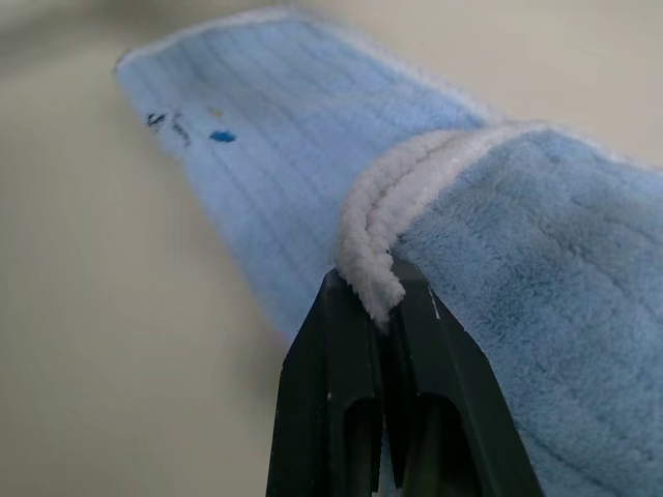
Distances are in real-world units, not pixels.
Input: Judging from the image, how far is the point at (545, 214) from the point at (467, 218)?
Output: That's roughly 0.8 inches.
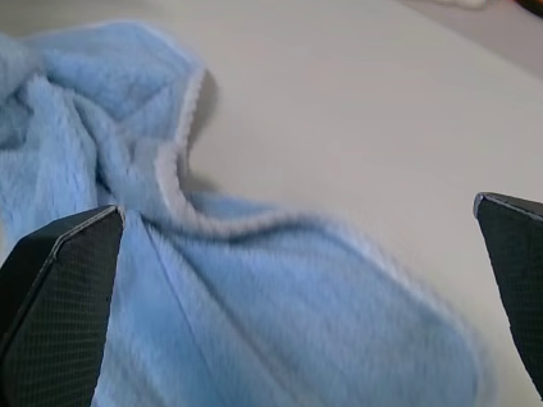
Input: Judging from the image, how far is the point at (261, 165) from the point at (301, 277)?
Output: That's roughly 3.0 inches.
